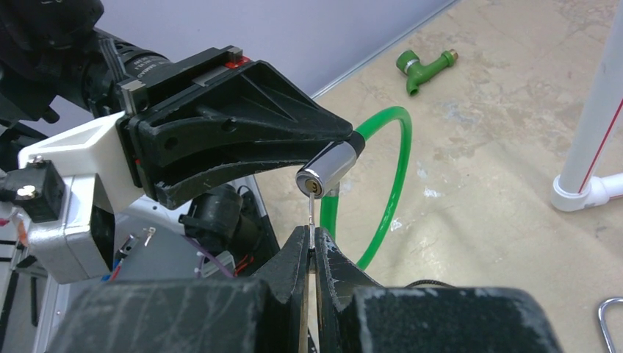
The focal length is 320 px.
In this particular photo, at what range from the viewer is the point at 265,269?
9.0 cm

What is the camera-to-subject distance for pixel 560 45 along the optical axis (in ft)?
1.605

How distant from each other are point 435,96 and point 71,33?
504 mm

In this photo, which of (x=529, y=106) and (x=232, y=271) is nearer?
(x=529, y=106)

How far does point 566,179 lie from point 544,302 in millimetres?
136

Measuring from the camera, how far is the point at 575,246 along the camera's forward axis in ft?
1.172

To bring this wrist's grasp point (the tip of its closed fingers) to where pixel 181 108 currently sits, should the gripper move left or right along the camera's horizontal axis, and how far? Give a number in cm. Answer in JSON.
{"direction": "left", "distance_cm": 7.0}

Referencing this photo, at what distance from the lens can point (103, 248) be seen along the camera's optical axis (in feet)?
0.497

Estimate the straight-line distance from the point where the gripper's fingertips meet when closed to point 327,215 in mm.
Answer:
71

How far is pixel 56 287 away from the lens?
737 millimetres

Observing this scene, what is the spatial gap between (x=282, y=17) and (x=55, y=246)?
1.904ft

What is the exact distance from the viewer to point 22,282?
7.553ft

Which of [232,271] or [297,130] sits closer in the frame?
[297,130]

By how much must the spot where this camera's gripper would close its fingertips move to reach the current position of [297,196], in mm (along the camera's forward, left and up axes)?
(420, 33, -2)

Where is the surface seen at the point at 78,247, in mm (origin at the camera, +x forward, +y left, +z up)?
(139, 105, -29)

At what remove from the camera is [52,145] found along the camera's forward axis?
0.484 ft

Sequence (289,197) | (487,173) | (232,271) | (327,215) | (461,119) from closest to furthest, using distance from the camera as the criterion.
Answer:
(327,215)
(487,173)
(461,119)
(232,271)
(289,197)

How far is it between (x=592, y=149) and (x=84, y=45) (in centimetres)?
39.5

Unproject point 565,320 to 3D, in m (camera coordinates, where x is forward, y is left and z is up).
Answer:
(0.330, -0.260, -0.146)

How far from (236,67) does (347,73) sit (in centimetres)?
54.7

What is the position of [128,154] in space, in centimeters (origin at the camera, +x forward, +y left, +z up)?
(17.3, 10.4, 1.5)

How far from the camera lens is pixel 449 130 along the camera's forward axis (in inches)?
19.73

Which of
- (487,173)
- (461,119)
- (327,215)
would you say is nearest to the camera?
(327,215)

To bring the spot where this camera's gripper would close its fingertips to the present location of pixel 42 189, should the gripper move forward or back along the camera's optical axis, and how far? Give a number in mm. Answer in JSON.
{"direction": "back", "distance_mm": 19}

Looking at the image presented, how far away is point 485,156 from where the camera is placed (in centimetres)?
45.5

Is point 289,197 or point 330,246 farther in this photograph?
point 289,197

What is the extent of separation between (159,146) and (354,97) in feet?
1.696
